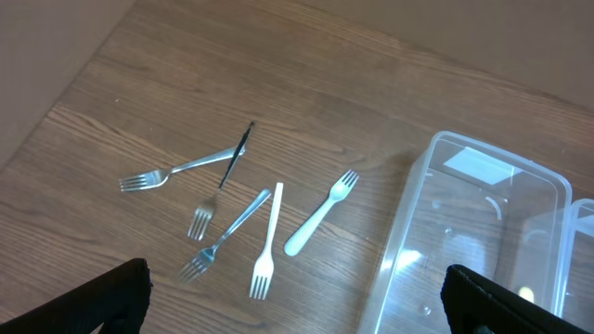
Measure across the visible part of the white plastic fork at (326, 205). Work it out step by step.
Actual size ~ 16.4 cm
Edges: (286, 253), (355, 172)
Apparent size = sqrt((355 - 286)**2 + (253 - 172)**2) = 106 px
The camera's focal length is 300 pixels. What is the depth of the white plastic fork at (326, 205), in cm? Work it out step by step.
Depth = focal length * actual size / apparent size = 300 * 16.4 / 106 = 46.4 cm
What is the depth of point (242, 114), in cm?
50.6
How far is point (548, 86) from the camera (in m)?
0.528
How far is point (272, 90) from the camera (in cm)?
52.2
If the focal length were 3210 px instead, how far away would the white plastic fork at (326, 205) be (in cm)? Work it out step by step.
Depth = focal length * actual size / apparent size = 3210 * 16.4 / 106 = 496.6 cm
